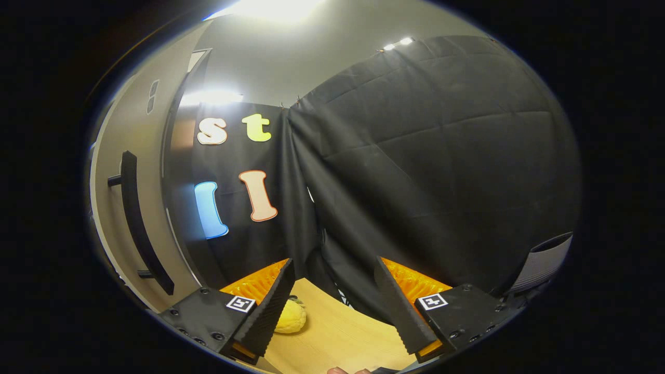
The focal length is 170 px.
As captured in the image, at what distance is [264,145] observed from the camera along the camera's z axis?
3.089 feet

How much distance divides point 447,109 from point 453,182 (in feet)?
0.937

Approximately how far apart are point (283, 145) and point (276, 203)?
0.465 meters

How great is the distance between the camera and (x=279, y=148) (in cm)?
102.3

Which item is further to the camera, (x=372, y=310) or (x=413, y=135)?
(x=372, y=310)

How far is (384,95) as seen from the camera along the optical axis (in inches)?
21.97

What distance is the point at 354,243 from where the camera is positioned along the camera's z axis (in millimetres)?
739

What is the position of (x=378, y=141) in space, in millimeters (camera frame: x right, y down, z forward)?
(181, -226, 620)

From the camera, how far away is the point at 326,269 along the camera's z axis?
89.2 centimetres

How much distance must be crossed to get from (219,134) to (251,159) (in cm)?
27.1

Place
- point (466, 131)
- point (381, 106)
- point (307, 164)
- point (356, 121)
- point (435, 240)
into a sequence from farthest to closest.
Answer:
1. point (307, 164)
2. point (356, 121)
3. point (381, 106)
4. point (435, 240)
5. point (466, 131)

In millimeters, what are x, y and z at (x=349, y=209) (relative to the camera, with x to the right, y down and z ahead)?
(77, 98, 763)

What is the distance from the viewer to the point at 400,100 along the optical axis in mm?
517

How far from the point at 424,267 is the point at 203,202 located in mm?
957

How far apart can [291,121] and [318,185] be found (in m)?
0.642

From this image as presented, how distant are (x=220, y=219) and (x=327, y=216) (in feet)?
1.785

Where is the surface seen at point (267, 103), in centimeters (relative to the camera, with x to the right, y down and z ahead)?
(-56.1, -85.5, 114.6)

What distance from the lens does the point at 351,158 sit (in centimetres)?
71.0

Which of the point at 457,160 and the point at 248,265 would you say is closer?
the point at 457,160

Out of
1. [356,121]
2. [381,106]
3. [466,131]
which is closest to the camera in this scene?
[466,131]

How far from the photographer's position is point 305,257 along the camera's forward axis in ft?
2.833

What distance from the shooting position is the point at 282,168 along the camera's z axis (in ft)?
3.220
